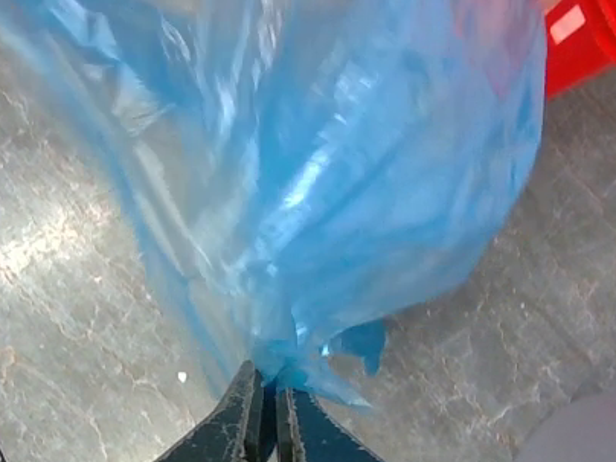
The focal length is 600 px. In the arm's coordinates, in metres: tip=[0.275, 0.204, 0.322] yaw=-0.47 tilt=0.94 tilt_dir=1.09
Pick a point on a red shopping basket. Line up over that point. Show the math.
Red shopping basket: pixel (606, 20)
Going straight down, the gripper lands at: (265, 348)
Error right in the image ≈ 0.136 m
Error up in the image ≈ 0.132 m
Image right, in the arm's axes = (cos(yaw), sin(yaw)) = (cos(-0.47), sin(-0.47)) = (0.892, -0.453)
Image up, in the arm's axes = (-sin(yaw), cos(yaw)) = (0.453, 0.892)
Move = error right × image right + error up × image up = 0.136 × (0.892, -0.453) + 0.132 × (0.453, 0.892) = (0.181, 0.056) m
Goal = tip + move = (0.275, 0.204) + (0.181, 0.056) = (0.456, 0.260) m
Length of the move = √(0.181² + 0.056²) = 0.189 m
Lined up before moving (within 0.02 m)? 0.189 ≥ 0.02, so no
